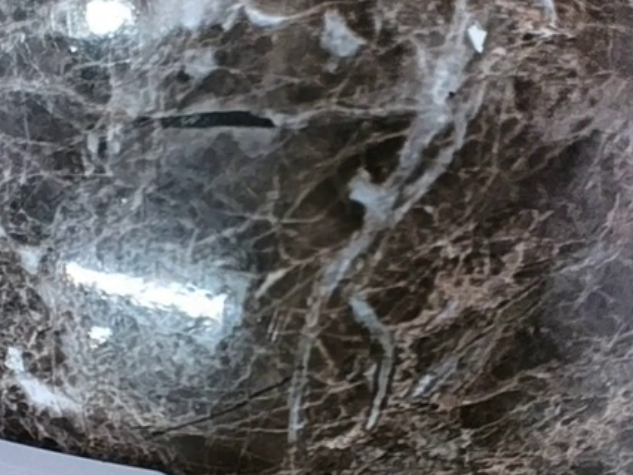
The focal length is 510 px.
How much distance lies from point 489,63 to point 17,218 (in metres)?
0.08

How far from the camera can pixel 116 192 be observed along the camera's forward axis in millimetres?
77

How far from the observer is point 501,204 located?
7.2cm

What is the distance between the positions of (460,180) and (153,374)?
0.205 ft

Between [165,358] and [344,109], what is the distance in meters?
0.05

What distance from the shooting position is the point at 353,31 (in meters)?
0.07

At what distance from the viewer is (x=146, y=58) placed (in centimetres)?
7.0

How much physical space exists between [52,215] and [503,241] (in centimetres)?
7.4

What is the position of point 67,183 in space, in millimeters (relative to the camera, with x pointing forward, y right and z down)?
(77, -41, -9)

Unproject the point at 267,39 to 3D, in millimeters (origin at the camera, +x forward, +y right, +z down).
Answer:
(68, -7, -28)

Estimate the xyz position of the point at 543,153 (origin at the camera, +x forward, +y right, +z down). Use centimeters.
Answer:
(6.9, 3.3, -1.3)

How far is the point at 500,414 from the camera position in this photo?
0.08m

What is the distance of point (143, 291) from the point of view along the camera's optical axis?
8.2 centimetres

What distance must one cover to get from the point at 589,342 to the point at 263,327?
0.06 metres

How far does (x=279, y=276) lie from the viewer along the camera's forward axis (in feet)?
0.26

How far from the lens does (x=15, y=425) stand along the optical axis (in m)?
0.10

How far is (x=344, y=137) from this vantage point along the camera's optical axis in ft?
0.23

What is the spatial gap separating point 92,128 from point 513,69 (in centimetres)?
6.4
